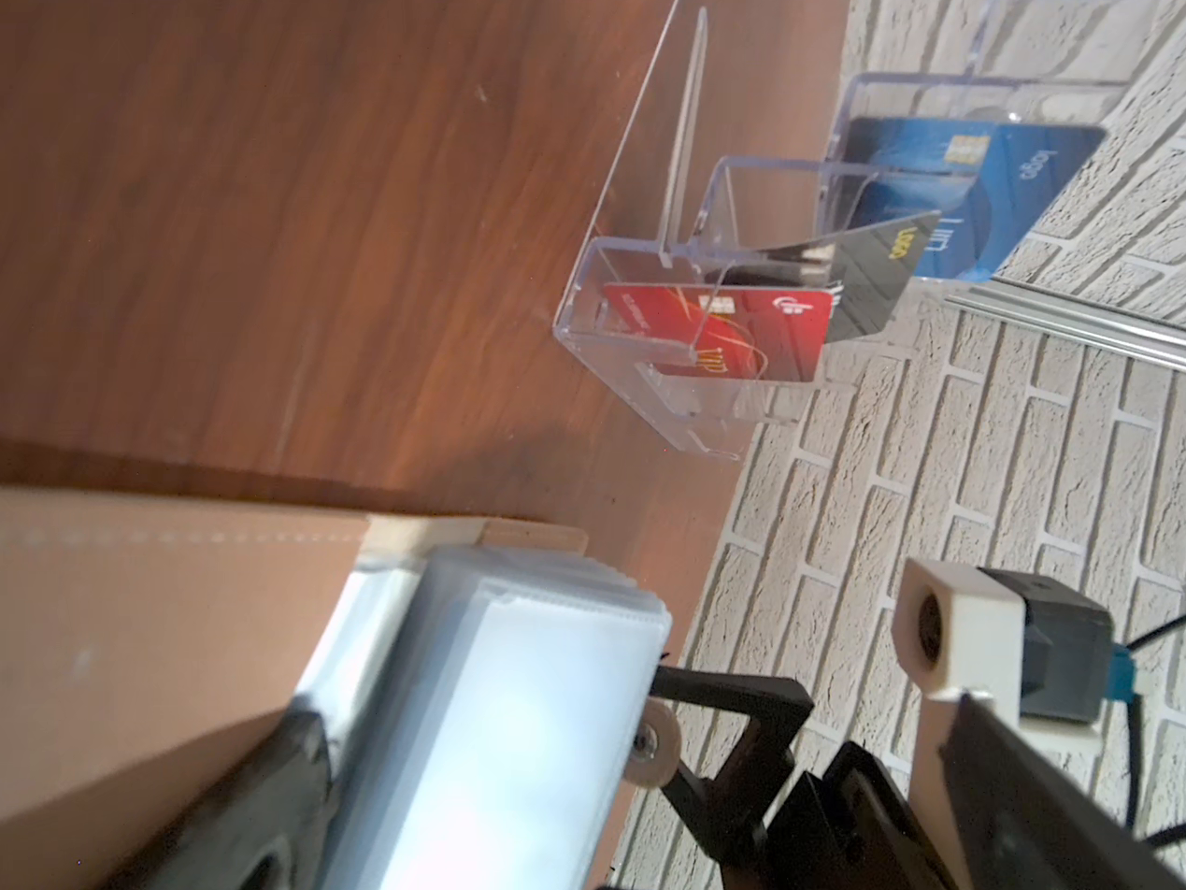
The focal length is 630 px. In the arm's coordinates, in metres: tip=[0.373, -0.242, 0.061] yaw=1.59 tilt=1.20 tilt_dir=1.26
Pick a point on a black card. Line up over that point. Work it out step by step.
Black card: pixel (878, 268)
Where the gripper would land: (488, 655)
Gap right in the picture ~ 0.110 m
Gap up in the picture ~ 0.011 m
Picture right, in the arm's axes = (cos(yaw), sin(yaw)) = (cos(1.59), sin(1.59)) = (-0.019, 1.000)
Picture up, in the arm's axes = (-sin(yaw), cos(yaw)) = (-1.000, -0.019)
Move = gap right * picture right + gap up * picture up = 0.110 * (-0.019, 1.000) + 0.011 * (-1.000, -0.019) = (-0.013, 0.110) m
Target = tip + move = (0.373, -0.242) + (-0.013, 0.110) = (0.360, -0.132) m
Distance to move = sqrt((-0.013)**2 + 0.110**2) = 0.111 m
Lined up already (within 0.02 m)? 0.111 >= 0.02, so no
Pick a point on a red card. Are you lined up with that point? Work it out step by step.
Red card: pixel (721, 337)
Where the gripper would land: (488, 655)
Gap right in the picture ~ 0.092 m
Gap up in the picture ~ -0.007 m, after correcting for the viewing angle (in raw pixels, the point is above the landing spot)
Picture right, in the arm's axes = (cos(yaw), sin(yaw)) = (cos(1.59), sin(1.59)) = (-0.019, 1.000)
Picture up, in the arm's axes = (-sin(yaw), cos(yaw)) = (-1.000, -0.019)
Move = gap right * picture right + gap up * picture up = 0.092 * (-0.019, 1.000) + (-0.007) * (-1.000, -0.019) = (0.005, 0.092) m
Target = tip + move = (0.373, -0.242) + (0.005, 0.092) = (0.378, -0.150) m
Distance to move = sqrt(0.005**2 + 0.092**2) = 0.092 m
Lined up (within 0.02 m)? 0.092 >= 0.02, so no
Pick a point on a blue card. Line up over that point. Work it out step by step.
Blue card: pixel (992, 203)
Where the gripper would land: (488, 655)
Gap right in the picture ~ 0.136 m
Gap up in the picture ~ 0.018 m
Picture right, in the arm's axes = (cos(yaw), sin(yaw)) = (cos(1.59), sin(1.59)) = (-0.019, 1.000)
Picture up, in the arm's axes = (-sin(yaw), cos(yaw)) = (-1.000, -0.019)
Move = gap right * picture right + gap up * picture up = 0.136 * (-0.019, 1.000) + 0.018 * (-1.000, -0.019) = (-0.021, 0.136) m
Target = tip + move = (0.373, -0.242) + (-0.021, 0.136) = (0.352, -0.106) m
Distance to move = sqrt((-0.021)**2 + 0.136**2) = 0.138 m
Lined up already (within 0.02 m)? 0.138 >= 0.02, so no
